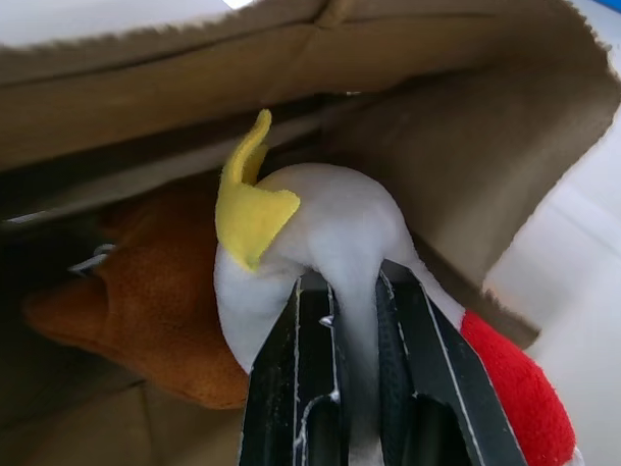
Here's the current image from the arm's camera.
Find a brown plush toy and give the pixel.
(x=156, y=312)

Give the pixel coordinates of the white chicken plush toy.
(x=330, y=215)

